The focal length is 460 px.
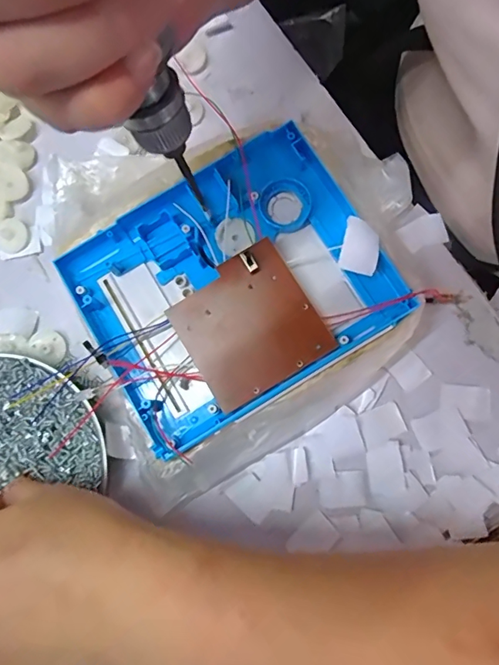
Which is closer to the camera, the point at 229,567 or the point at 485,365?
the point at 229,567

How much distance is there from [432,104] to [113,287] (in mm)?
255

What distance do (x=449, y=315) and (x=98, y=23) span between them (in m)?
0.257

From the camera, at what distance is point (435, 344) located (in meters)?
0.293

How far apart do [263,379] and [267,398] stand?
0.011 m

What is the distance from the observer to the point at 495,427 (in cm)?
28.1

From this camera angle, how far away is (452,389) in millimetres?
287

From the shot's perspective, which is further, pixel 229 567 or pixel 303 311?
pixel 303 311

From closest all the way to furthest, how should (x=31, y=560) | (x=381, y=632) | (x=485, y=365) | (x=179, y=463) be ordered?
(x=381, y=632), (x=31, y=560), (x=179, y=463), (x=485, y=365)

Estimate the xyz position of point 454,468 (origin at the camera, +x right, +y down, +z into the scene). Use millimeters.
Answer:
(121, 81, 274)

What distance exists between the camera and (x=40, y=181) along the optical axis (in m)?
0.323

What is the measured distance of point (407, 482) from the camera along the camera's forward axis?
273mm

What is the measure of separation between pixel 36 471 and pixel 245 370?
0.137m

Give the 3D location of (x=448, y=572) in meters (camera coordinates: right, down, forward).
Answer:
(0.077, 0.093, 0.179)

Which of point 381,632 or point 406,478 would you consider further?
point 406,478

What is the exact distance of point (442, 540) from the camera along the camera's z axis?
0.877 ft

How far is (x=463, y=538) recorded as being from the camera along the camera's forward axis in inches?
10.51

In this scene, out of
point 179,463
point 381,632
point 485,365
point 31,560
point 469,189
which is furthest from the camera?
point 469,189

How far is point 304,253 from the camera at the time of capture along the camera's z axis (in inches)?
10.92

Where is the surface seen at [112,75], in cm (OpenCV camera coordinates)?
(-3.5, -6.6, 11.9)

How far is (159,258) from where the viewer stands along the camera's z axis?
27.8 cm

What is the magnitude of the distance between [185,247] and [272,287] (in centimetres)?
5.9

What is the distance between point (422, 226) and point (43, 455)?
276mm
